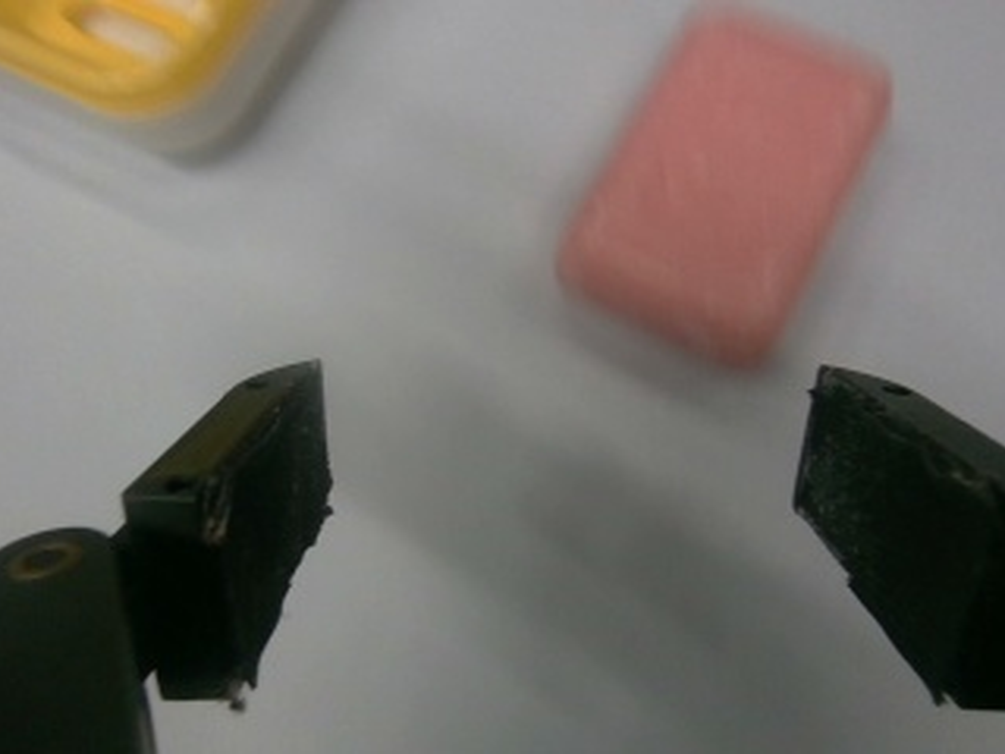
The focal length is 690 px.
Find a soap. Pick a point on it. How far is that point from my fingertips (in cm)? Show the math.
Where the fingertips would meet: at (549, 416), depth ≈ 11.2 cm
Soap: at (727, 202), depth ≈ 14.7 cm
Ahead = object depth − fingertip depth = 14.7 − 11.2 = 3.5 cm
Right of the fingertips ≈ 4.1 cm
Down from the fingertips ≈ -4.4 cm
Total distance = √(ahead² + right² + down²) = √(3.5² + 4.1² + (-4.4)²) = 7.0 cm
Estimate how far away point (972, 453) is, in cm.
7.3
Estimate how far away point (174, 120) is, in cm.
16.7
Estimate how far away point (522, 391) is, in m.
0.171
